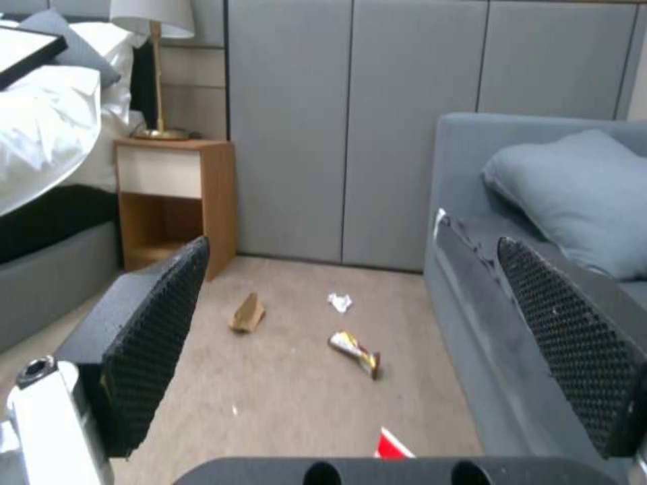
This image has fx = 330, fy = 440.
lens-to-spot at (250, 442) distance:
2.3 ft.
which farther the spot at (495, 374) or the spot at (158, 131):
The spot at (158, 131).
the spot at (486, 95) depth:
4.5 ft.
